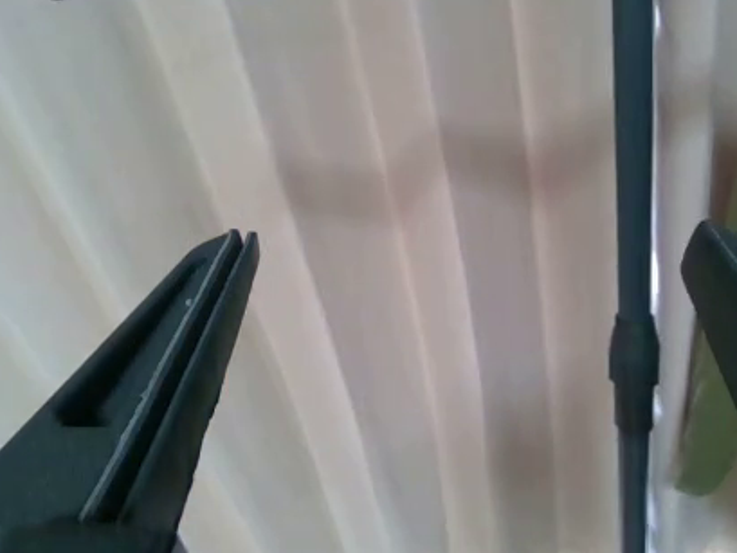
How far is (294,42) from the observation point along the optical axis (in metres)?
0.563

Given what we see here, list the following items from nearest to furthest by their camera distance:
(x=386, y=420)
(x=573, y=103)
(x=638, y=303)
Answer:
(x=638, y=303)
(x=573, y=103)
(x=386, y=420)

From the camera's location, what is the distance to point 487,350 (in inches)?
29.55

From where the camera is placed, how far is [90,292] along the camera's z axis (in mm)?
747

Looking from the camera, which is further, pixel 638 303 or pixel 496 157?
pixel 496 157

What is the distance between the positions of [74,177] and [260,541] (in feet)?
2.267

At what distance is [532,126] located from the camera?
588 millimetres

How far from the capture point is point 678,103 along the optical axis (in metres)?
0.545

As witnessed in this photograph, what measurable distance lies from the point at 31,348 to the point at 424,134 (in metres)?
0.588

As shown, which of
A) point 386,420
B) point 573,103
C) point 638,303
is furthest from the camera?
point 386,420

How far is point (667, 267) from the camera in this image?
25.02 inches

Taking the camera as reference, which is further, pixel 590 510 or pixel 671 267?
pixel 590 510

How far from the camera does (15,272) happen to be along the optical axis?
73.8 cm

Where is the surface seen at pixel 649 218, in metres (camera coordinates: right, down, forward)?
(0.175, -0.036, 0.345)

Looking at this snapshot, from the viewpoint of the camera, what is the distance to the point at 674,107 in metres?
0.548

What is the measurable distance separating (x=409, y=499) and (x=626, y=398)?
600 mm

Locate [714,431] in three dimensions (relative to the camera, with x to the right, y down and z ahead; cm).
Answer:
(43.8, 19.6, 69.7)

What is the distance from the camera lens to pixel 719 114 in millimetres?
549

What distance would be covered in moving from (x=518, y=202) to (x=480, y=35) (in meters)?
0.183

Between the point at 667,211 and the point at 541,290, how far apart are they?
17.1 cm

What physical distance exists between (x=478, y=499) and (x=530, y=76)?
0.660m

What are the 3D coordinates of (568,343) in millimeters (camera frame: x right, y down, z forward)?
(258, 85, 729)

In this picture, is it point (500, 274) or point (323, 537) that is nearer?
point (500, 274)
